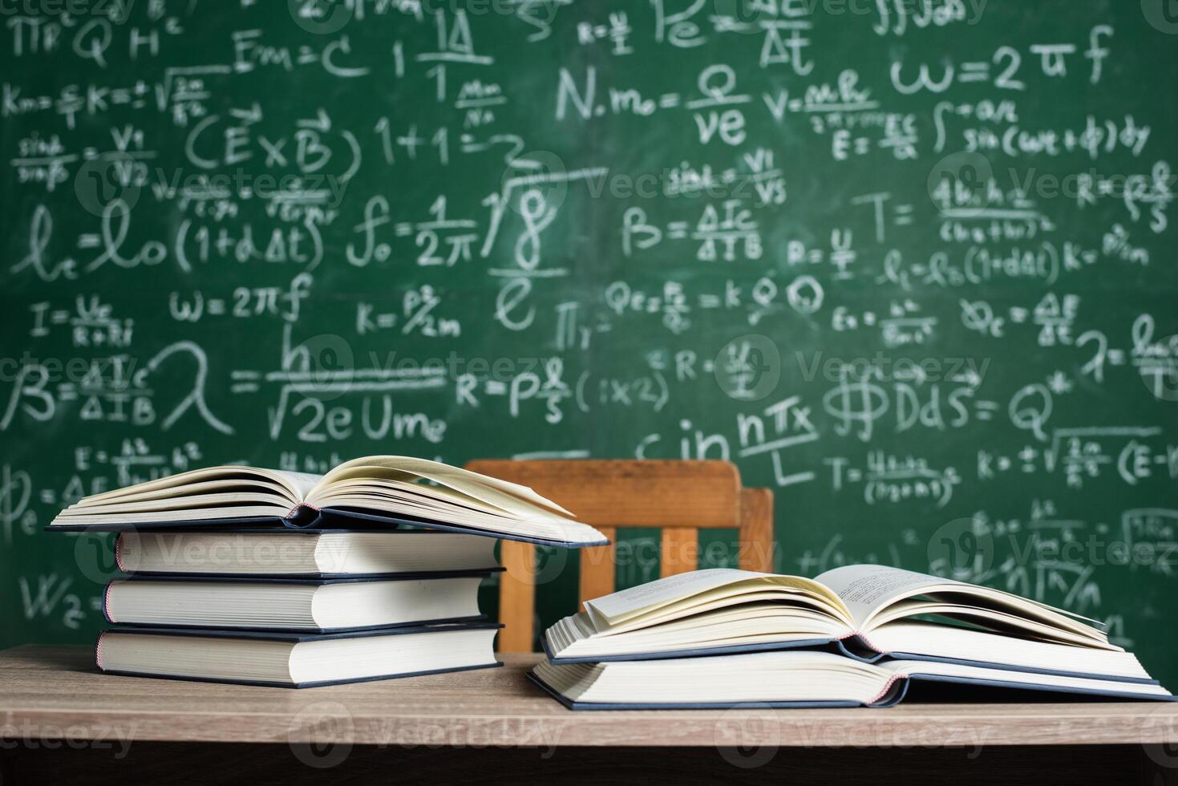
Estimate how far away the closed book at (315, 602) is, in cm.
82.2
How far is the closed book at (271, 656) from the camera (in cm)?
81.7
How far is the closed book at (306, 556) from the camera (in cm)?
82.3
